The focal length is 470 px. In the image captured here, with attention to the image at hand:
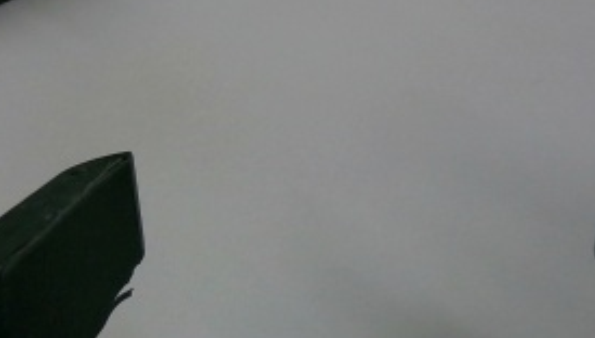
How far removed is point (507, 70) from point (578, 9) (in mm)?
66

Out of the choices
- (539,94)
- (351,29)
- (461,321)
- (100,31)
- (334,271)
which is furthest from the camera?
(100,31)

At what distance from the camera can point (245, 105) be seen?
9.13 inches

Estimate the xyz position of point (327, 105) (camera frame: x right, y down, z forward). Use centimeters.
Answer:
(1.5, -3.0, 21.9)

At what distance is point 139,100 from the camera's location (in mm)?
251

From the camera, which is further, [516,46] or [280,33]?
[280,33]

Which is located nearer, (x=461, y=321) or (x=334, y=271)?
(x=461, y=321)

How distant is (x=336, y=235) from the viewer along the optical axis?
6.66 inches

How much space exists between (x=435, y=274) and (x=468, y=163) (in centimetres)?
5.0

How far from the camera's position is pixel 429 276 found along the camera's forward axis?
0.496 feet

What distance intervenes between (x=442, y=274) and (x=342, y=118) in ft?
0.285

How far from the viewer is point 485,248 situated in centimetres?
15.3

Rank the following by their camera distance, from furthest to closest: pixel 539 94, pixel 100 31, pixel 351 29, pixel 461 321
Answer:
pixel 100 31
pixel 351 29
pixel 539 94
pixel 461 321

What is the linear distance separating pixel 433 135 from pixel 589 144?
5.9 cm

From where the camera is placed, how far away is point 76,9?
13.92 inches

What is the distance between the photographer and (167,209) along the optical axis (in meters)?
0.195

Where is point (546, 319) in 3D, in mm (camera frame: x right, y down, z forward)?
(72, 43, 134)

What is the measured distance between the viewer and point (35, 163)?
0.760ft

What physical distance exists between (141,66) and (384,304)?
202 mm

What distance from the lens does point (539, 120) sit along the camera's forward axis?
0.612ft

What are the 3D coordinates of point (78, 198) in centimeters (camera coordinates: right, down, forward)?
(-3.4, 0.4, 7.5)

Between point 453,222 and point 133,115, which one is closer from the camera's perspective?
point 453,222

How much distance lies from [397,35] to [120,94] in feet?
0.501
